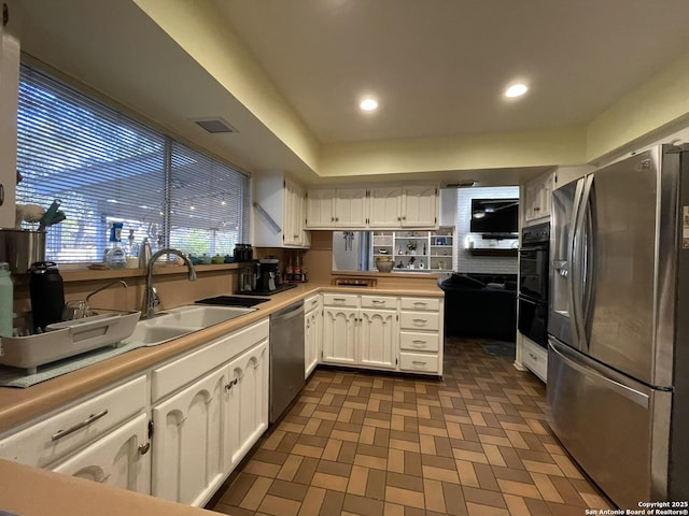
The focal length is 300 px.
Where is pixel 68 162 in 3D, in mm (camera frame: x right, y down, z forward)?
(-1289, -445, 1390)

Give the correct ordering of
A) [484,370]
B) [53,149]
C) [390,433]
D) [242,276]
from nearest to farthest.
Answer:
[53,149] < [390,433] < [242,276] < [484,370]

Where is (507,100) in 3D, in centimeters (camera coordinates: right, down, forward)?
(123, -119, 224)

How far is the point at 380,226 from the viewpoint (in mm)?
3309

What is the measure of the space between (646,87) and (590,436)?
2237 millimetres

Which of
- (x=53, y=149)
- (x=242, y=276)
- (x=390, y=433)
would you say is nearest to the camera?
(x=53, y=149)

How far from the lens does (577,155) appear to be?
2.61 m

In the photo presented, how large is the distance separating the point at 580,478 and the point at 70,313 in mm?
2658

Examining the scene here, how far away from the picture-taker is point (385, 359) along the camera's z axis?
9.82 feet

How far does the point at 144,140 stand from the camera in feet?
5.94

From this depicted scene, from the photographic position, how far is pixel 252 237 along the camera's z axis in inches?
119

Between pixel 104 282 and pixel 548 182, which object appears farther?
pixel 548 182

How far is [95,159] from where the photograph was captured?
59.6 inches

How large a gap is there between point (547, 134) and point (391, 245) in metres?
2.38

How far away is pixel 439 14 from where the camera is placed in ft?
4.77

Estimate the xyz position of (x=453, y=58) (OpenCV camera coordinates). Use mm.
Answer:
(652, -1191, 1775)

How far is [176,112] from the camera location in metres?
1.77

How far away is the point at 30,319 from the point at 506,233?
6838mm

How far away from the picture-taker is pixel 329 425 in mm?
2143

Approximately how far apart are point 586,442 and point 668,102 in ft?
6.83

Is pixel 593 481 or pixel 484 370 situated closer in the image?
pixel 593 481

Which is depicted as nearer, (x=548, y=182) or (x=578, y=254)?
(x=578, y=254)

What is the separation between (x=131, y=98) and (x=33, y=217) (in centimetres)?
87
